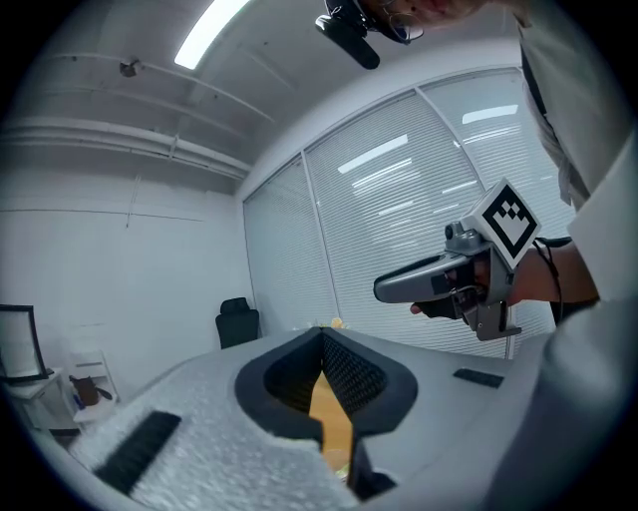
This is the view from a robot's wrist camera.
Q1. Say the depth of the point at <326, 226>.
A1. 1.18m

Q2. If you measured from the camera, how much farther would the point at <207, 234> be than the point at <285, 309>?
A2. 0.25m

Q3. what's the real distance the point at <285, 309> to the point at <279, 197>
A3. 1.18m

Q4. If I'm looking through this camera, how far away is the point at <285, 267>?
A4. 1.45m

